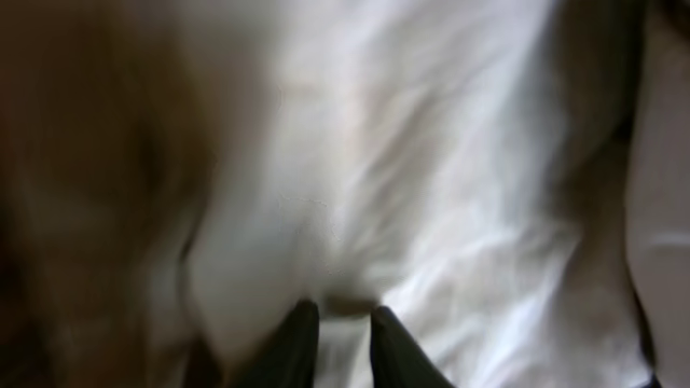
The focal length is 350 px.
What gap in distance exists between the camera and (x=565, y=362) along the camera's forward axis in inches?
5.56

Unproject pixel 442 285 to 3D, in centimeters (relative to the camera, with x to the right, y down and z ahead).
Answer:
(3.3, 3.0, 11.8)

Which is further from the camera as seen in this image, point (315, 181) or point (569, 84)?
point (569, 84)

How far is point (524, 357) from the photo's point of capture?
0.14 meters

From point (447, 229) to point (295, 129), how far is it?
59 mm

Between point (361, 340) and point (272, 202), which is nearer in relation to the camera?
point (272, 202)

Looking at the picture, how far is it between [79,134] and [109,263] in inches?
1.07

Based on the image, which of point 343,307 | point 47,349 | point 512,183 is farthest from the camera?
point 512,183

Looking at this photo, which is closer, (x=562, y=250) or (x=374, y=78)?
(x=374, y=78)

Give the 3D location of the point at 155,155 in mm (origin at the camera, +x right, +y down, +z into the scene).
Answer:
(-41, -9, 75)

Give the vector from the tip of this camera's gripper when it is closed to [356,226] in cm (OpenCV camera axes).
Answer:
(0.4, -2.5, 0.3)

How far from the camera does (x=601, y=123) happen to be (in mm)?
132

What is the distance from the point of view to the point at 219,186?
8.1 cm

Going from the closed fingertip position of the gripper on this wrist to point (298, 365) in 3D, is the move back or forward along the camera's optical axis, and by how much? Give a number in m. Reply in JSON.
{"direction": "back", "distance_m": 0.032}

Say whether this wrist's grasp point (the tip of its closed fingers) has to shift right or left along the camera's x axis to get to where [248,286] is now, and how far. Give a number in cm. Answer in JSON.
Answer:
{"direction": "left", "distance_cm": 2.4}

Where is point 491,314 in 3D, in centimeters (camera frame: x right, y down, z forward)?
(5.3, 4.4, 12.8)

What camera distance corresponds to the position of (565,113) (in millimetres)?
124

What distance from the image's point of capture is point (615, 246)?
140 mm

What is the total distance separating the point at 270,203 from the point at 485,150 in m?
0.07

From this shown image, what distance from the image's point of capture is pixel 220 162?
0.08m

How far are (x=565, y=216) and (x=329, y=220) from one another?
0.10 metres

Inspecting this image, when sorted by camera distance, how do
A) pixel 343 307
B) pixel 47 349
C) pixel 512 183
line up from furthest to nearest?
pixel 512 183 → pixel 343 307 → pixel 47 349

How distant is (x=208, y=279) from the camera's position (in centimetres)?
8.4

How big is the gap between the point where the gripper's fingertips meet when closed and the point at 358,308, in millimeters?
11

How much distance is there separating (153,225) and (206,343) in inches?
1.28

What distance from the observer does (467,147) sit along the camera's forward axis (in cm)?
11.0

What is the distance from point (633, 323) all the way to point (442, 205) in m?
0.10
